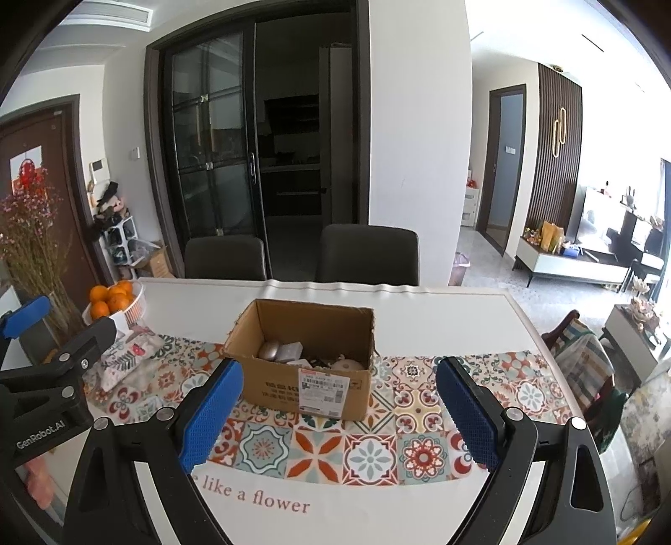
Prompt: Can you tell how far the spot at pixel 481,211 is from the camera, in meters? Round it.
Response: From the lens, the spot at pixel 481,211 is about 3.3 m away.

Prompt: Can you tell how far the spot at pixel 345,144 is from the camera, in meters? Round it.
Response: From the lens, the spot at pixel 345,144 is about 1.5 m away.

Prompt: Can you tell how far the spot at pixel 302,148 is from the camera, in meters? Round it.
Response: From the lens, the spot at pixel 302,148 is about 3.1 m away.

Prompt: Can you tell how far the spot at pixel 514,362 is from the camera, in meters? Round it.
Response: From the lens, the spot at pixel 514,362 is about 0.5 m away.

